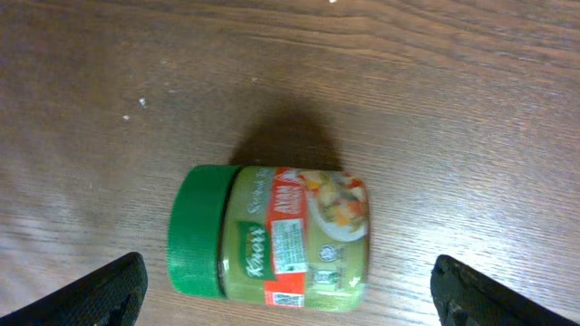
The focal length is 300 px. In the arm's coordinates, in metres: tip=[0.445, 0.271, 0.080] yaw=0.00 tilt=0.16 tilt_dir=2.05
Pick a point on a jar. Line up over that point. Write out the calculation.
Jar: at (268, 244)
Where the gripper would land: (292, 225)
Error right in the image ≈ -0.009 m
Error up in the image ≈ -0.007 m
Image right, in the arm's axes = (cos(yaw), sin(yaw)) = (cos(0.00), sin(0.00)) = (1.000, 0.000)
Image up, in the arm's axes = (-sin(yaw), cos(yaw)) = (0.000, 1.000)
Move = error right * image right + error up * image up = -0.009 * (1.000, 0.000) + (-0.007) * (0.000, 1.000) = (-0.009, -0.007) m
Goal = tip + move = (0.445, 0.271) + (-0.009, -0.007) = (0.436, 0.264) m
Distance to move = sqrt((-0.009)^2 + (-0.007)^2) = 0.011 m
Lined up before moving (within 0.02 m)? 0.011 < 0.02, so yes
